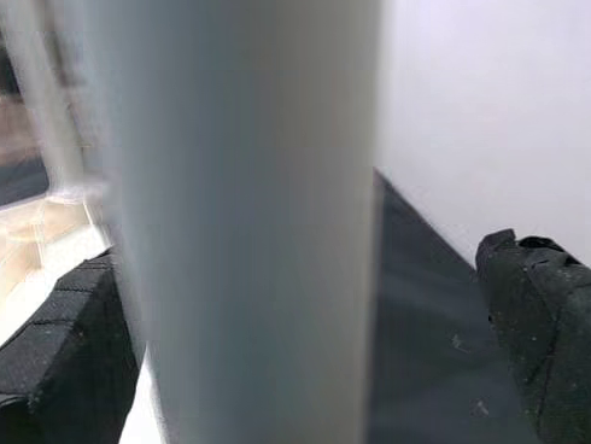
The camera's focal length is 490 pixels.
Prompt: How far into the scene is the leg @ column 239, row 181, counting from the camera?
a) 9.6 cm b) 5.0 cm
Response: b

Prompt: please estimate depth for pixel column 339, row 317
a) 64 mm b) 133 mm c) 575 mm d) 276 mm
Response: a

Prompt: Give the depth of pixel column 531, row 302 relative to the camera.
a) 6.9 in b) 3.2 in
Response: b

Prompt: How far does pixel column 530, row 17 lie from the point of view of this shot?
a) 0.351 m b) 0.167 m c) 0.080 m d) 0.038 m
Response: a

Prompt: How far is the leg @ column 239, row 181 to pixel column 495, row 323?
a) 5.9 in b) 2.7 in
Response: b

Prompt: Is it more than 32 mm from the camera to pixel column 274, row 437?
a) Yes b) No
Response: a

